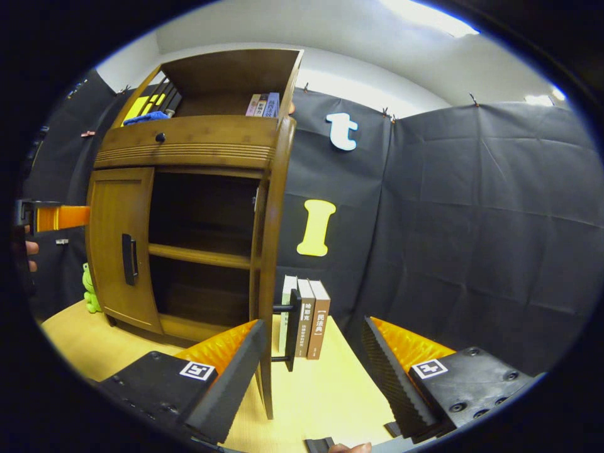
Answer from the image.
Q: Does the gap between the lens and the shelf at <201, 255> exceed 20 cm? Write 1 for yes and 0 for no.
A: 1
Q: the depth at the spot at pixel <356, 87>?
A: 101.4 cm
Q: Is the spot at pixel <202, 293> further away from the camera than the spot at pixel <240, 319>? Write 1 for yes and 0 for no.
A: 1
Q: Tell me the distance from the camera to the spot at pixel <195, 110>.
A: 68.6 cm
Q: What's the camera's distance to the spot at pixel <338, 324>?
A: 109.9 cm
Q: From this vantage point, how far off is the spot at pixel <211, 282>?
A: 78.1 cm
